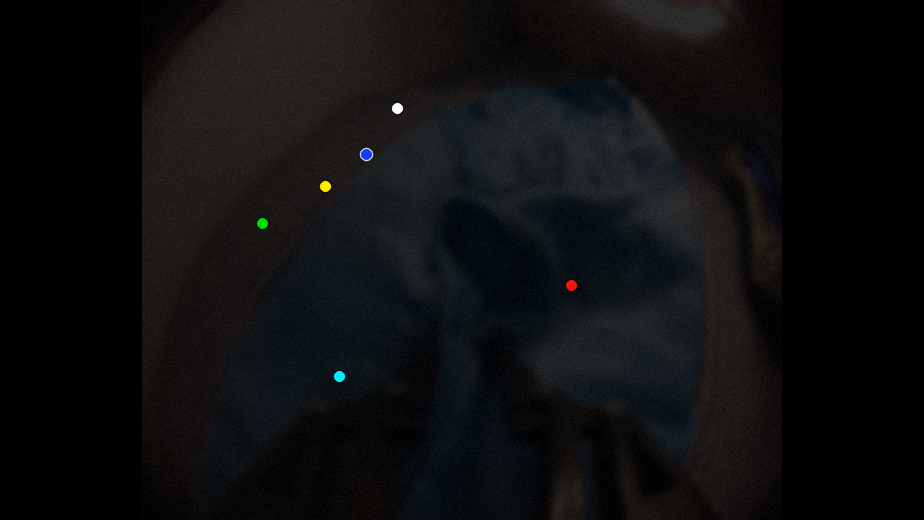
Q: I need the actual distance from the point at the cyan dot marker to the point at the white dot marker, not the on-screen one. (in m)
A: Looks like 0.343 m.
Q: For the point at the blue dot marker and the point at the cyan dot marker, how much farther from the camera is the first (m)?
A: 0.112 m.
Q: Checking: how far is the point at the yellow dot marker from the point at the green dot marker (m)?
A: About 0.088 m, straight-line.
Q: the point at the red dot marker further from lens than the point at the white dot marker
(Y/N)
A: N.
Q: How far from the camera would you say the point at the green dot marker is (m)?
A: It's 0.199 m away.
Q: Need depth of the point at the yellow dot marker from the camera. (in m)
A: Estimated at 0.212 m.
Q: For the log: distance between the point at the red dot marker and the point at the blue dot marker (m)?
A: Around 0.241 m.
